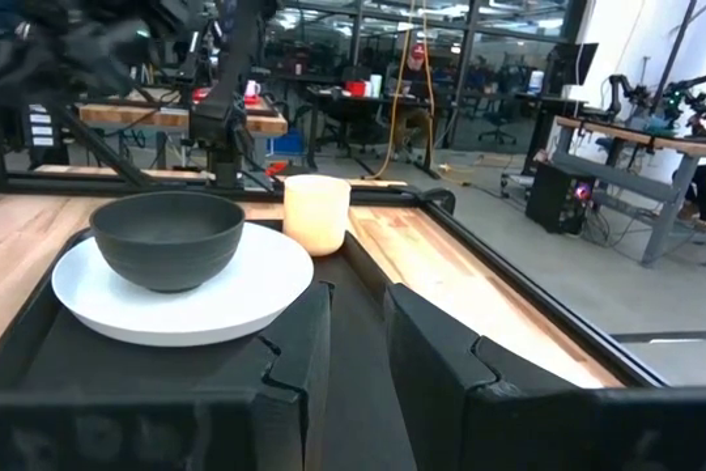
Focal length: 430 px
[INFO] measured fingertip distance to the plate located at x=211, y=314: 12.5 inches
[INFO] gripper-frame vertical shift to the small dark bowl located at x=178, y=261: 3.9 inches down
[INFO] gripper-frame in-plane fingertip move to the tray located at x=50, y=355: 9.1 inches left; 6.0 inches down
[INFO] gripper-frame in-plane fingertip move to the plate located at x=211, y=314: 4.6 inches left; 6.0 inches down
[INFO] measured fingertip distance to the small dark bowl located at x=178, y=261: 12.2 inches
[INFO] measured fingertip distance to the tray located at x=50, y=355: 13.1 inches
